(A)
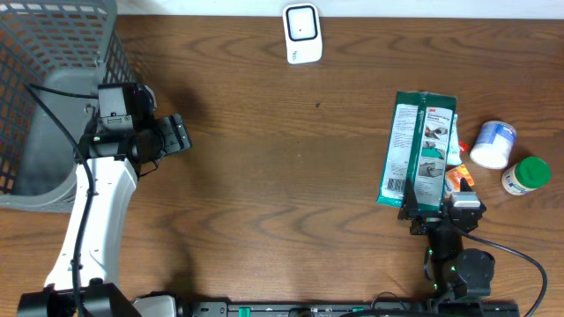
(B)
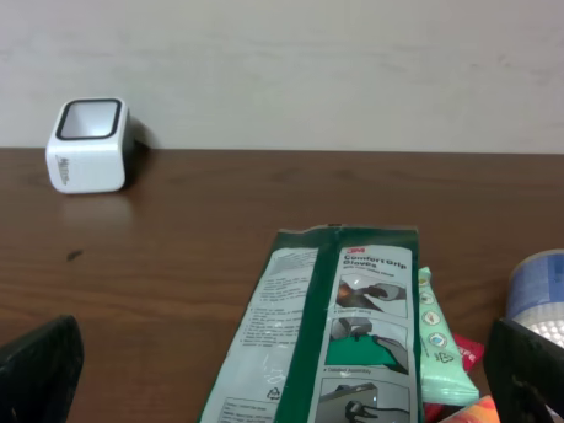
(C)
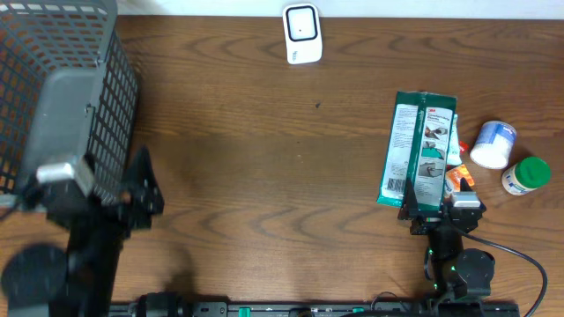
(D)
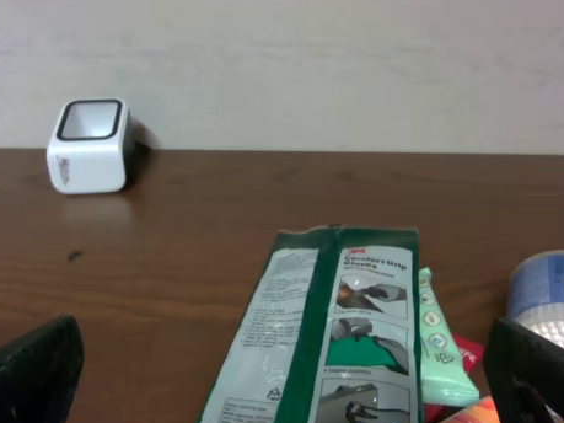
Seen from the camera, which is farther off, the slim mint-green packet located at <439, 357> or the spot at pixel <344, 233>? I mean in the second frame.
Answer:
Probably the spot at pixel <344, 233>.
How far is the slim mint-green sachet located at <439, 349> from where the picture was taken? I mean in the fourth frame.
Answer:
Close to 10.6 inches.
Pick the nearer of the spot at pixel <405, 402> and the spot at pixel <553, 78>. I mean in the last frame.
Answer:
the spot at pixel <405, 402>
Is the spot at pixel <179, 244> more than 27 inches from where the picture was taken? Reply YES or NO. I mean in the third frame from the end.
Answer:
NO.
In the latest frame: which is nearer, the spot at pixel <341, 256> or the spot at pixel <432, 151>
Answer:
The spot at pixel <341, 256>.
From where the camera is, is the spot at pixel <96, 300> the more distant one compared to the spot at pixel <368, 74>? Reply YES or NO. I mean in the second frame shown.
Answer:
NO.
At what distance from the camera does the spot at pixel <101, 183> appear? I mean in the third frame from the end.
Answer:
I'd say 19.2 inches.
